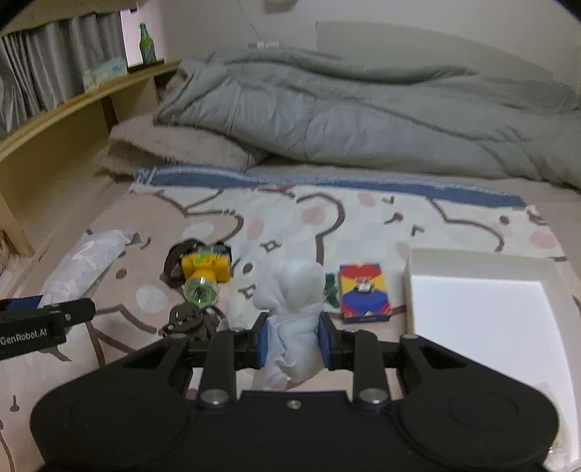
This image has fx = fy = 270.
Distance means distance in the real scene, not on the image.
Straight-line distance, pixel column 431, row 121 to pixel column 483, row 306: 501 millimetres.
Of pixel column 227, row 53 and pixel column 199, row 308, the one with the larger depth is pixel column 227, row 53.
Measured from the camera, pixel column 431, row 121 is 576 millimetres away.
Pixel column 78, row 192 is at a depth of 623 millimetres.
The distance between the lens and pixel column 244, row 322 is 332 millimetres.
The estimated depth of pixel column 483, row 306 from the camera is 306 millimetres.
